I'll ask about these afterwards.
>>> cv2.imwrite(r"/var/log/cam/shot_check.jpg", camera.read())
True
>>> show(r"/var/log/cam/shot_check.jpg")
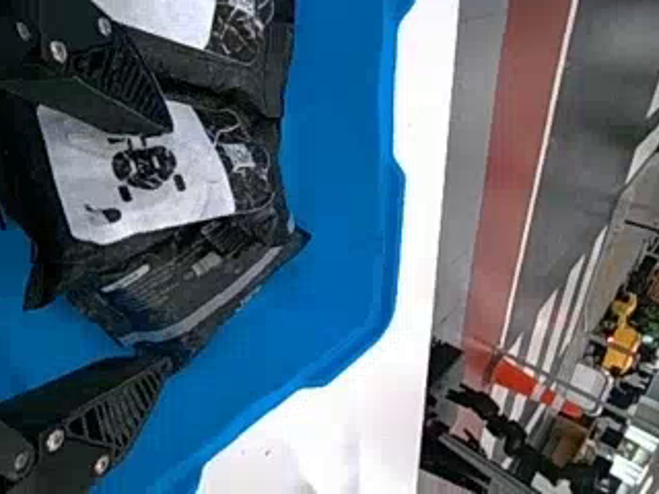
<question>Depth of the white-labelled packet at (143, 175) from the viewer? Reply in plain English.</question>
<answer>I'd estimate 17 centimetres.</answer>
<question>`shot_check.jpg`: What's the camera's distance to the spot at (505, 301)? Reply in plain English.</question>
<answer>Estimated at 363 centimetres.</answer>
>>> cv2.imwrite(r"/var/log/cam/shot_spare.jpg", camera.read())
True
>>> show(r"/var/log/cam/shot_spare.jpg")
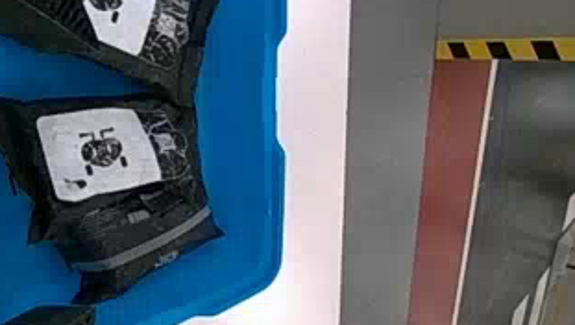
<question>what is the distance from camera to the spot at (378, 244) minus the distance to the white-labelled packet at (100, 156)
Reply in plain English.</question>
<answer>The spot at (378, 244) is farther by 198 centimetres.</answer>
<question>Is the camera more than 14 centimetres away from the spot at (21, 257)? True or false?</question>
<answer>True.</answer>
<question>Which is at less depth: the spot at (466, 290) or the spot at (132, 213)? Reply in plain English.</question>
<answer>The spot at (132, 213) is closer to the camera.</answer>
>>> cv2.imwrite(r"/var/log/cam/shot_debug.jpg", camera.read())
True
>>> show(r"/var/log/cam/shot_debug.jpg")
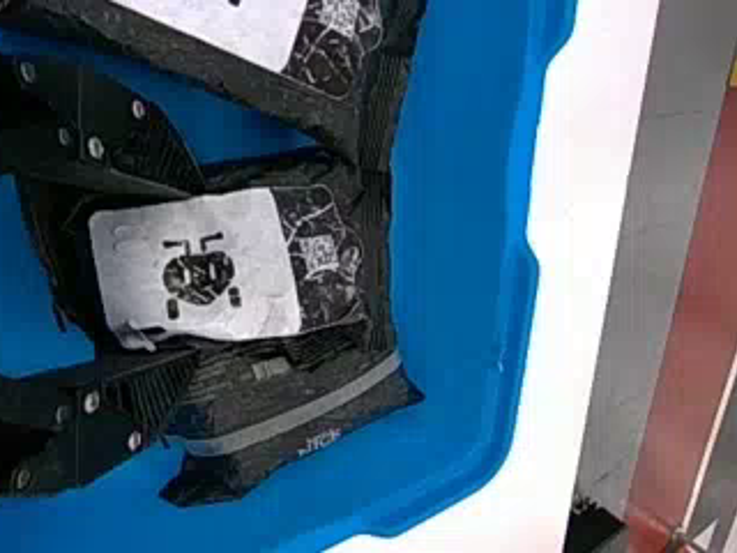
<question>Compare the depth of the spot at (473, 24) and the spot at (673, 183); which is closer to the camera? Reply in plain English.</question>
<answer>It's the spot at (473, 24).</answer>
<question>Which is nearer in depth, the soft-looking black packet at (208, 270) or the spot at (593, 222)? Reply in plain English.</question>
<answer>The soft-looking black packet at (208, 270), by the look of it.</answer>
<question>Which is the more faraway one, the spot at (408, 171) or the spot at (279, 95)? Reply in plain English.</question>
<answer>The spot at (408, 171) is further away.</answer>
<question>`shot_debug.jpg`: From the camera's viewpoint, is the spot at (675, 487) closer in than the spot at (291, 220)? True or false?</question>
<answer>False.</answer>
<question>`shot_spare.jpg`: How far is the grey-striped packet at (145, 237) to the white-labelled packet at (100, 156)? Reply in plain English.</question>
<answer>Just about 7 centimetres.</answer>
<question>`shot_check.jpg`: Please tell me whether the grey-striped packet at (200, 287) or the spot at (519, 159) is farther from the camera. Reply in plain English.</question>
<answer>That's the spot at (519, 159).</answer>
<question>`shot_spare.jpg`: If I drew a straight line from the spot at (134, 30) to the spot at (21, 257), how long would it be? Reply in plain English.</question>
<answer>It's about 17 centimetres.</answer>
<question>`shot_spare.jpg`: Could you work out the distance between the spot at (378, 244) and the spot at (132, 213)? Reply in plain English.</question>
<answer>It's about 207 centimetres.</answer>
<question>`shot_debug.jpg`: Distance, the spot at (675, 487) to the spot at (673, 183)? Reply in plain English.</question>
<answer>They're about 208 centimetres apart.</answer>
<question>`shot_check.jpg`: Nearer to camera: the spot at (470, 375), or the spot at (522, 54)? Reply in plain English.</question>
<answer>The nearer one is the spot at (522, 54).</answer>
